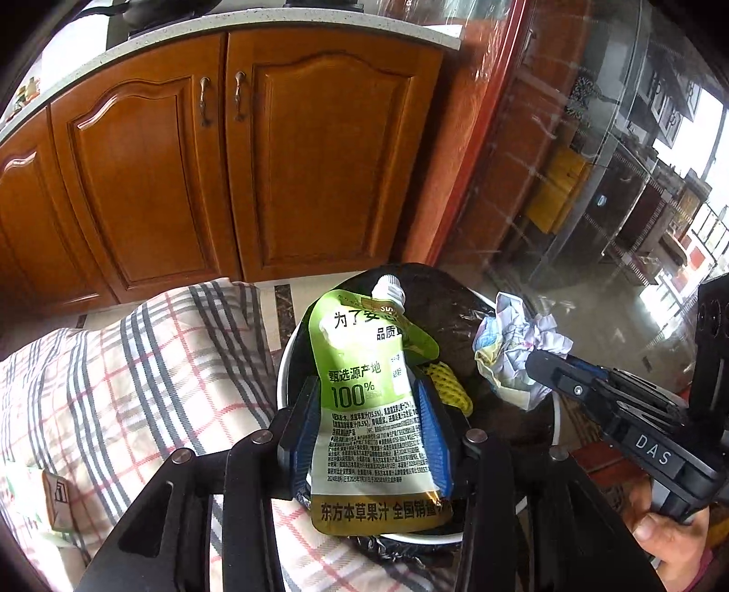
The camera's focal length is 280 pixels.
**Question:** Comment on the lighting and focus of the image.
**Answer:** The scene is well lit and mostly in clear focus, with bright daylight at the right and dark corners.

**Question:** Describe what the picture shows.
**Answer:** A gripper holds a green and white pouch with Chinese text over a black-lined bin, beside a plaid cloth and in front of brown wooden cabinets, while a second gripper at the right holds crumpled packaging.

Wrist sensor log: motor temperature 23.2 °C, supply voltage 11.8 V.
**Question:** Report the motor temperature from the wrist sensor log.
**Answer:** 23.2 °C

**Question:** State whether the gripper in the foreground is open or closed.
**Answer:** The gripper is closed around an item, with its jaws held apart by what it is gripping.

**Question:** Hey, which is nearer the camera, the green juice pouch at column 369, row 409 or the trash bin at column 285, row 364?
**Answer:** The green juice pouch.

